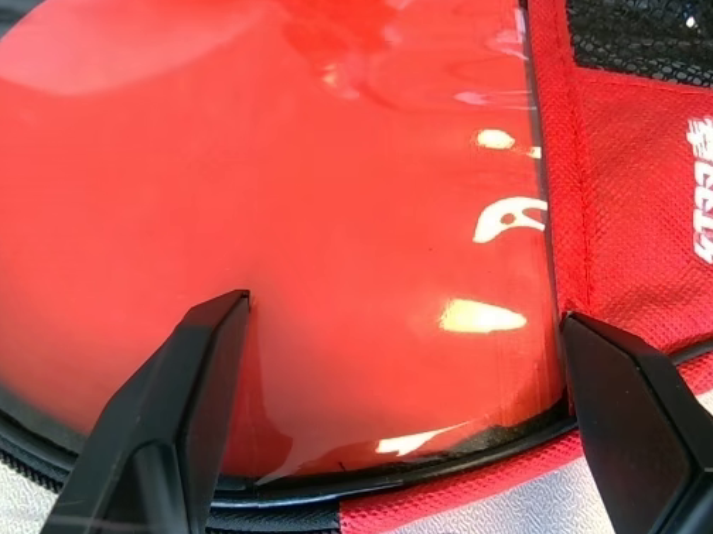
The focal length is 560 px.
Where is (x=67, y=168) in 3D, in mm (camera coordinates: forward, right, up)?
(145, -75, 25)

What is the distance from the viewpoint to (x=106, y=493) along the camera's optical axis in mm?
67

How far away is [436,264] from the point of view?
0.438ft

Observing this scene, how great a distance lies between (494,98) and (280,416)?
0.099 metres

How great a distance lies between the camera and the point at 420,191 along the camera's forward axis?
141 mm

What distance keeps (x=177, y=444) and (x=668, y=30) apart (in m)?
0.164

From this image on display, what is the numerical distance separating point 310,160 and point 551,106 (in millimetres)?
64

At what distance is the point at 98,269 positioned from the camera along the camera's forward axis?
5.35 inches

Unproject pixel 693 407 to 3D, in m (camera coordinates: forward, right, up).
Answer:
(0.084, 0.052, -0.022)

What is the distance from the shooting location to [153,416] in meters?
0.079

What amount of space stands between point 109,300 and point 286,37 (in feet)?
0.285

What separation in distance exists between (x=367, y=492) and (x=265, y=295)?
0.165ft

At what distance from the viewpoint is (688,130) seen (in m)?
0.143

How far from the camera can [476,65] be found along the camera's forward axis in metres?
0.156

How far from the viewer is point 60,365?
0.421 feet

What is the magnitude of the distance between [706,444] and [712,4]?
0.137m

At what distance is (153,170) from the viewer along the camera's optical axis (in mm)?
146

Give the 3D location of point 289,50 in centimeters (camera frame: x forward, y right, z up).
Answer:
(15.9, -1.9, 6.0)
